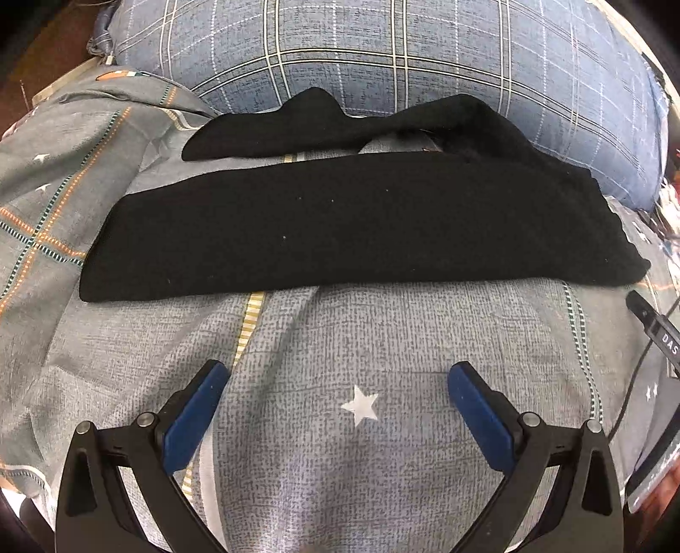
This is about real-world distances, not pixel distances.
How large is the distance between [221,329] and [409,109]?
22.7cm

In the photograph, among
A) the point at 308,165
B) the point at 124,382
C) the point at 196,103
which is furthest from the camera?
the point at 196,103

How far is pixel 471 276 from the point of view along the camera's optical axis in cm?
13.3

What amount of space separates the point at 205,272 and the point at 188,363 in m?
0.051

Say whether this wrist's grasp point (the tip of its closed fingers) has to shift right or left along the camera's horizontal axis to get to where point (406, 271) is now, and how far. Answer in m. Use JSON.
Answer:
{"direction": "right", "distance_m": 0.035}

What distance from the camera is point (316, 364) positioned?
11.0 centimetres

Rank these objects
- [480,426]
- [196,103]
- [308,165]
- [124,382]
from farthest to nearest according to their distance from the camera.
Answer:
[196,103] → [308,165] → [124,382] → [480,426]

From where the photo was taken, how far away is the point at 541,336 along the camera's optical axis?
11.6cm

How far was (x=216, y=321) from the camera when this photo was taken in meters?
0.115

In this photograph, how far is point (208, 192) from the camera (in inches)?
6.19

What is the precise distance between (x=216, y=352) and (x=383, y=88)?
0.342m

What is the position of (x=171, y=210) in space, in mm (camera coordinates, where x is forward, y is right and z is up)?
(151, -118, 54)

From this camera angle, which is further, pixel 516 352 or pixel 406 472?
pixel 516 352

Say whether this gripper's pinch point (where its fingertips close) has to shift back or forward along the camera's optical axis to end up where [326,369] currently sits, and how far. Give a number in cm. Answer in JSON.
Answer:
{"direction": "back", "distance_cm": 2.2}

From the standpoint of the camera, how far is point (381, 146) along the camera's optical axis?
0.197 metres

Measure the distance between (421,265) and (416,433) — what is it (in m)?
0.083

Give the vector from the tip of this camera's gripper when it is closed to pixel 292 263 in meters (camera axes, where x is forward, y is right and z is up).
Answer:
(0.001, -0.024, 0.047)

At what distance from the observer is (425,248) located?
136 mm

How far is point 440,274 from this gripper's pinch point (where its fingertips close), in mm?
69

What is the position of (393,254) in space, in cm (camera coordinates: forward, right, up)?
(13.4, 2.8, 1.7)

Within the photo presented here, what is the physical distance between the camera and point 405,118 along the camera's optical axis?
0.615 ft

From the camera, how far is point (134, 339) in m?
0.117

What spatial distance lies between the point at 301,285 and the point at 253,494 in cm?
10.0

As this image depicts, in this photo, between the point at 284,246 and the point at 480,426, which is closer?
the point at 480,426

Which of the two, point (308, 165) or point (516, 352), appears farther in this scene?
point (308, 165)

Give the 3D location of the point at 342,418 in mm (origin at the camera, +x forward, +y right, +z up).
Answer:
(97, 1, -54)

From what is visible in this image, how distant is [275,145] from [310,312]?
161 millimetres
